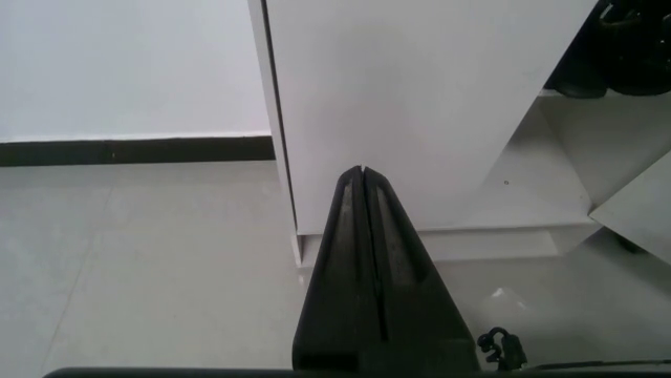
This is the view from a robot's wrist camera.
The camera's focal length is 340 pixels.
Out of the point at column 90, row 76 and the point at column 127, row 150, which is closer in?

The point at column 90, row 76 is the nearer one.

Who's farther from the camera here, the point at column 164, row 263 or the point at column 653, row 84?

I think the point at column 164, row 263.

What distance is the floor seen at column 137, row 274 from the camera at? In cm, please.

Close to 54.4cm.

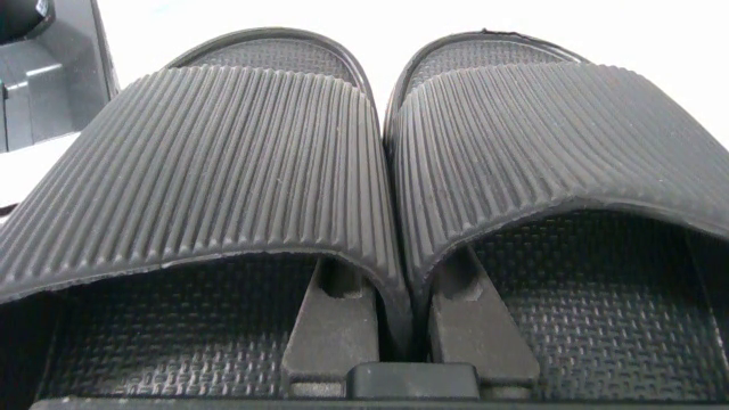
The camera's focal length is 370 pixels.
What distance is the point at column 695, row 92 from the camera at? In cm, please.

Close to 30.7cm.

